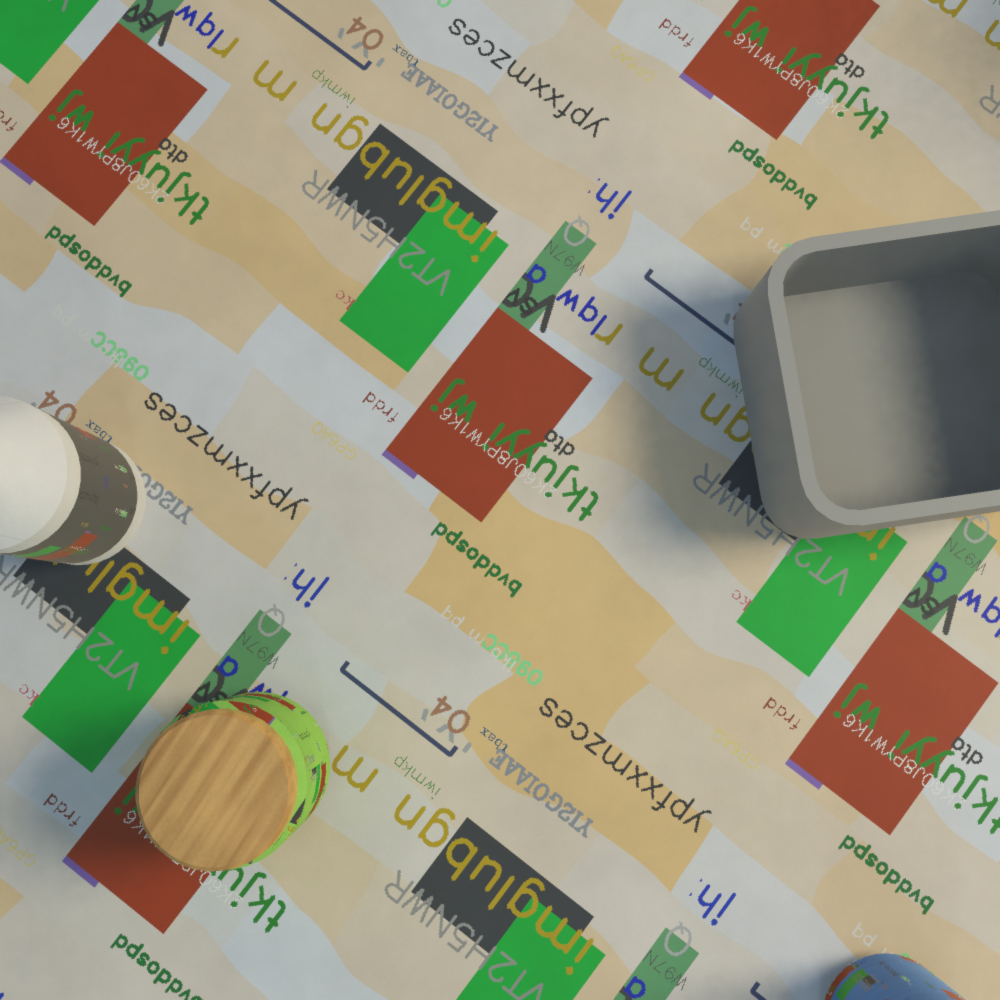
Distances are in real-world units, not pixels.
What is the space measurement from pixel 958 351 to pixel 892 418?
52mm

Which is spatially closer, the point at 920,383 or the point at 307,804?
the point at 307,804

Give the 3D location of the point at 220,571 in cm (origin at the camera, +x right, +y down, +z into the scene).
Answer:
(-14.8, 3.8, 62.5)

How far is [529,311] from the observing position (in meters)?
0.641

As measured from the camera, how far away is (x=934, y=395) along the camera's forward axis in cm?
63.3

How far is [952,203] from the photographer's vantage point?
2.125 ft

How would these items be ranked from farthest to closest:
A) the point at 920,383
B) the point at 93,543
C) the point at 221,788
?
the point at 920,383 → the point at 93,543 → the point at 221,788

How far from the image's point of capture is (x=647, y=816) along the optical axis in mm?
612

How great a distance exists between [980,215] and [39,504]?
45.1 cm

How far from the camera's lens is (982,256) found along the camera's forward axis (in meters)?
0.614

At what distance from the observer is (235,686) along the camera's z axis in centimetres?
61.9

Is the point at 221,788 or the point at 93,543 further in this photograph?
the point at 93,543

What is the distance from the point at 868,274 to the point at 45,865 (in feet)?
1.727

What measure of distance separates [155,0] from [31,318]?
0.192m

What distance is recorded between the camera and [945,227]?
22.09 inches

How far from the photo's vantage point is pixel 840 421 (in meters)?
0.631

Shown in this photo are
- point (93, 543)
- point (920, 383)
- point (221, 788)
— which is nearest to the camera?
point (221, 788)

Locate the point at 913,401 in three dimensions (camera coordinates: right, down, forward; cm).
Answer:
(22.2, -5.3, 63.3)

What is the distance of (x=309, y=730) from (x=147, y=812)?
9.2 cm

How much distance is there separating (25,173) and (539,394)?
30.8 centimetres

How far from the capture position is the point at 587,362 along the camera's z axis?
2.092 ft

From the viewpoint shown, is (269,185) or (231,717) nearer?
(231,717)

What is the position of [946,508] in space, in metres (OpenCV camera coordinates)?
(0.207, 0.004, 0.547)
